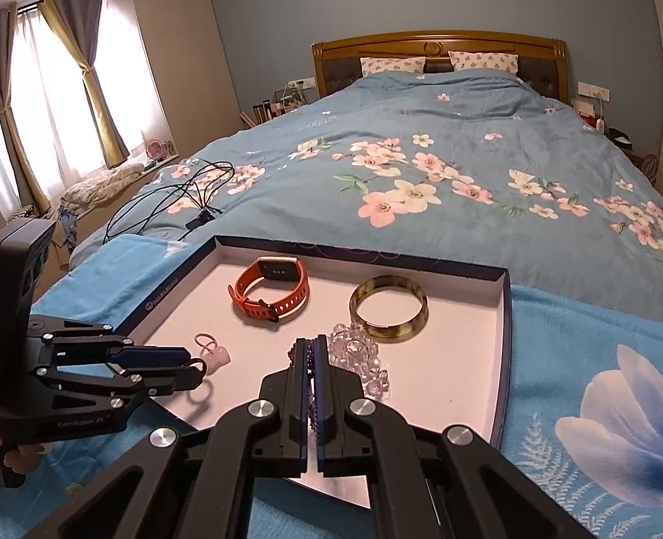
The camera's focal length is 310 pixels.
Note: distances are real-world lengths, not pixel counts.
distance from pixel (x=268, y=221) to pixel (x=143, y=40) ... 2349 mm
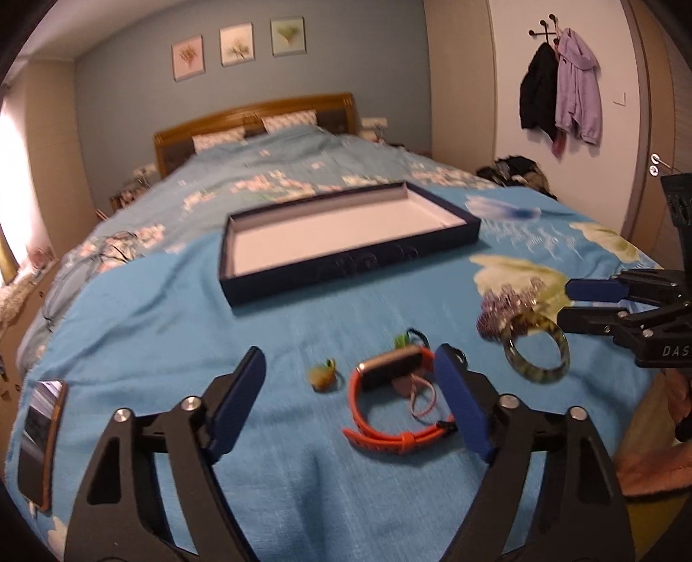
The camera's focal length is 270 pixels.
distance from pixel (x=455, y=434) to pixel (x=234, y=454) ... 129 mm
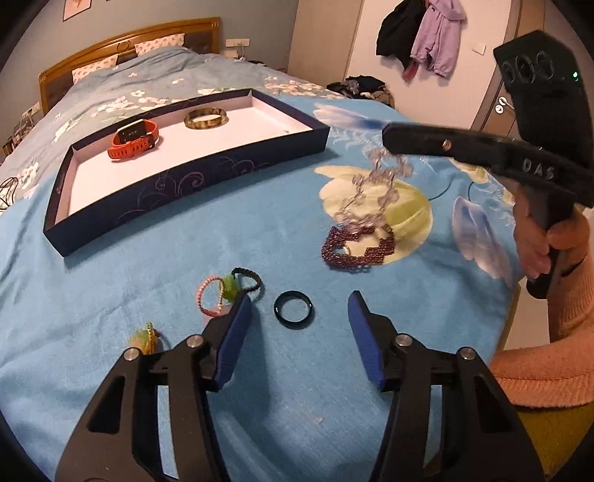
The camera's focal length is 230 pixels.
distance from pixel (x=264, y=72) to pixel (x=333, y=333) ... 1236 mm
